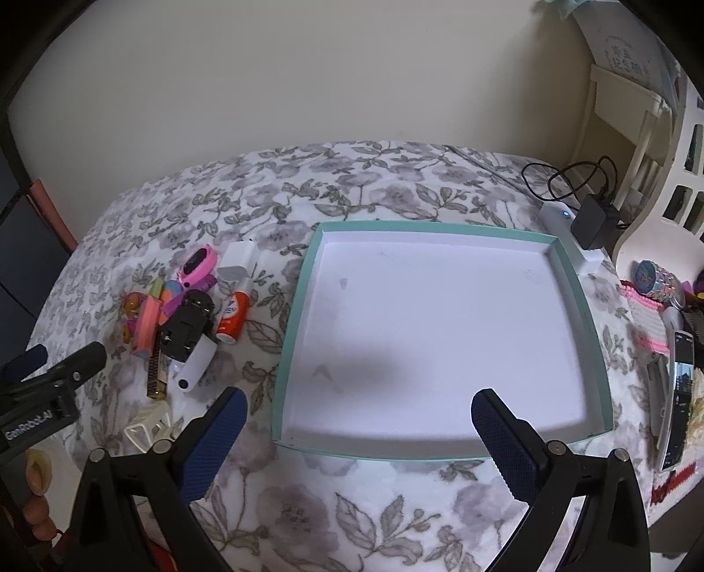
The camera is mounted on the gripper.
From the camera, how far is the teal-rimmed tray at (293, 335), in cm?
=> 23.2 centimeters.
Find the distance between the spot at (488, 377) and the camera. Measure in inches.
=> 8.3 inches.
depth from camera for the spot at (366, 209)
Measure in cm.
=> 34.0 centimeters.
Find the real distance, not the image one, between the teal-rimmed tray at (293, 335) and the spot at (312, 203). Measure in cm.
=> 21.6 centimeters.
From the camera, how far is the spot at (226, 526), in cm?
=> 15.7 centimeters.
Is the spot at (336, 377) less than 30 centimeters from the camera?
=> Yes.
